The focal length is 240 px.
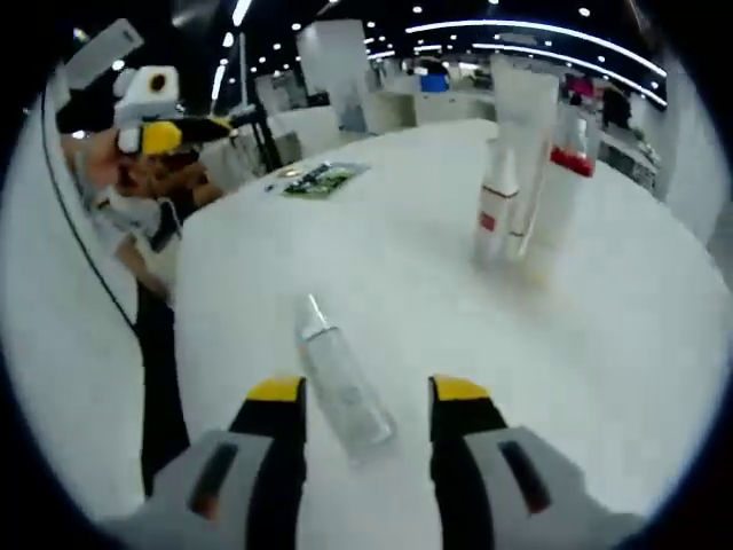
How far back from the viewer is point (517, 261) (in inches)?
8.75

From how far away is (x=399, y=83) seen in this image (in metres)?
2.609

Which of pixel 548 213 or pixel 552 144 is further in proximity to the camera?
pixel 548 213

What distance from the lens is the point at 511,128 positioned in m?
0.148

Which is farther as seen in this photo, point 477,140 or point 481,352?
point 477,140

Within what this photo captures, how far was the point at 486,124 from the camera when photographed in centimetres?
74.4

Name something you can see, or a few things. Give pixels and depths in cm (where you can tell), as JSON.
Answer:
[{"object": "small pump bottle", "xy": [496, 212], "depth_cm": 17.6}, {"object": "clear bottle", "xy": [343, 387]}, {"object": "red-collared bottle", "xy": [567, 185]}, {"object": "tall white tube", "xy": [521, 120], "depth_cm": 13.5}]

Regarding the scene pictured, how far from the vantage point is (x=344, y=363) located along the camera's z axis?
0.574 ft

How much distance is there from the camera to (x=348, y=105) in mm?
3614

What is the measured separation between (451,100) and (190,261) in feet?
9.198

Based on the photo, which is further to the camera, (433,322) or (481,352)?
(433,322)

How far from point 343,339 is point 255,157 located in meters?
1.736

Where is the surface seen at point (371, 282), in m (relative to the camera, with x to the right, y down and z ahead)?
(0.003, 0.009, 0.231)

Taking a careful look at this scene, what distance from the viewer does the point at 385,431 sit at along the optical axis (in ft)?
0.441

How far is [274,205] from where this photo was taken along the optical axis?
0.386 metres

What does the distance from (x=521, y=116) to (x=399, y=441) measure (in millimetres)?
258

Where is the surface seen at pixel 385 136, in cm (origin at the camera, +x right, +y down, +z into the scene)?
(5.1, -40.3, 62.9)

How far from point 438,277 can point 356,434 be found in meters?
0.157
